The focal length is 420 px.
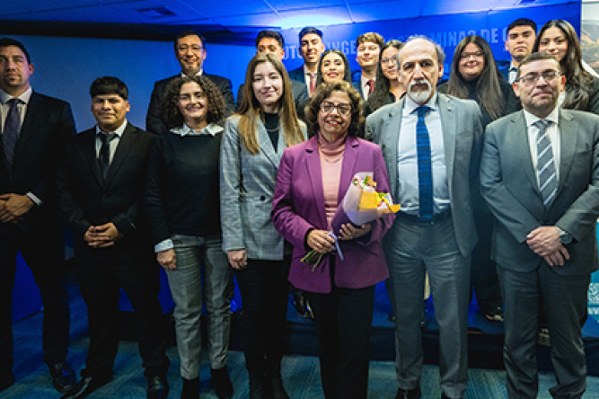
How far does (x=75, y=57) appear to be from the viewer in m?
5.78

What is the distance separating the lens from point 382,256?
5.97 ft

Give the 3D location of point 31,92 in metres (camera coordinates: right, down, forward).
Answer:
(-1.64, -0.66, 2.62)

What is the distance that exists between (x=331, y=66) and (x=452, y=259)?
1.59 metres

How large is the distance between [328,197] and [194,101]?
95 centimetres

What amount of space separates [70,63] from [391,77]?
484 centimetres

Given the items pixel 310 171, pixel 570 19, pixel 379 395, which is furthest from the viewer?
pixel 570 19

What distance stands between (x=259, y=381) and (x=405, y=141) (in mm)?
1434

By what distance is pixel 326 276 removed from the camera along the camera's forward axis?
176 cm

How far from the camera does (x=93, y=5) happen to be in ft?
16.2

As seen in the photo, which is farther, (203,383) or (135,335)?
(135,335)

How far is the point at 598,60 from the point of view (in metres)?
3.14

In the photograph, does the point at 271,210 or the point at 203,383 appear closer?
the point at 271,210

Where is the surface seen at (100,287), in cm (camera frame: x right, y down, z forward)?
(-117, 52, 246)

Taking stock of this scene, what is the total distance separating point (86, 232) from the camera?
2.33m

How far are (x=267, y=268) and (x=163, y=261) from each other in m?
0.58

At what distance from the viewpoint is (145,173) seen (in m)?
2.45

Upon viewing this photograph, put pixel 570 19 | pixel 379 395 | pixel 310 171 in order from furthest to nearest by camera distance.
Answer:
pixel 570 19
pixel 379 395
pixel 310 171

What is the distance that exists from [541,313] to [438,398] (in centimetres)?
85

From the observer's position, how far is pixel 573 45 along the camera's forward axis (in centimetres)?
246

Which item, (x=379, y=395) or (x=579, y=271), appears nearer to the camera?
(x=579, y=271)

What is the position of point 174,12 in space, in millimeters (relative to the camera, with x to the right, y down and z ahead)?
(-1539, -2296, 5330)

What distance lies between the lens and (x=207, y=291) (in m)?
2.36
